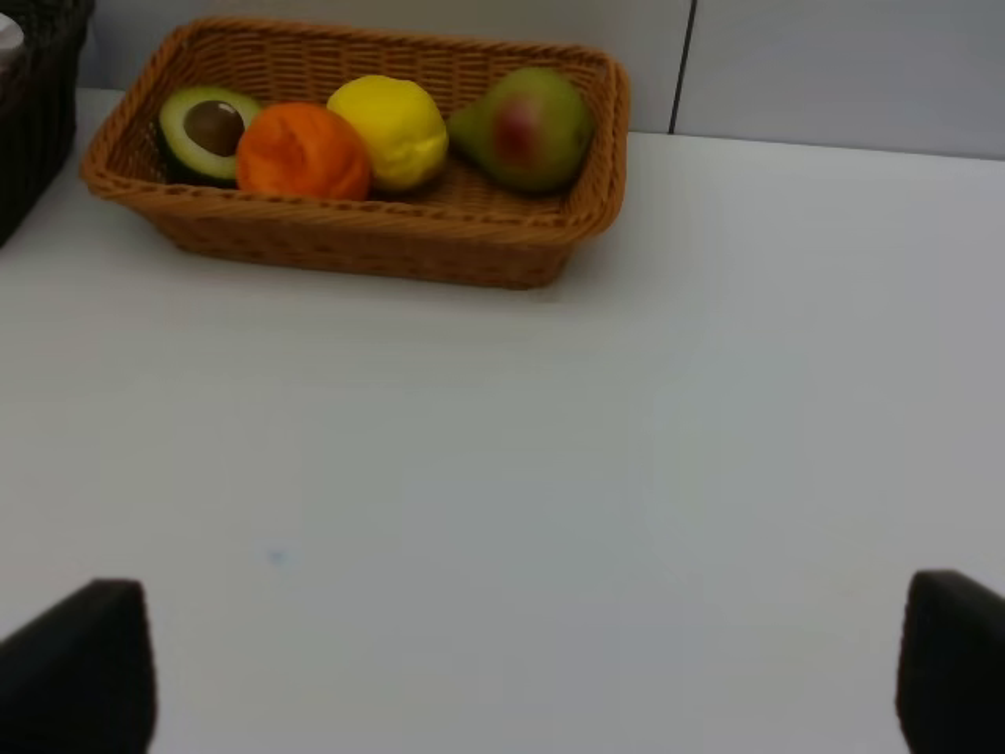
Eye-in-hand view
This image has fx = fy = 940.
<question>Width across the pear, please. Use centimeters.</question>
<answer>7.1</answer>
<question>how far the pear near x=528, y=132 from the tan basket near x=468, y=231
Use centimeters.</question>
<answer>10.3</answer>
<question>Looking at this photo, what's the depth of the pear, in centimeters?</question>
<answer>54.3</answer>
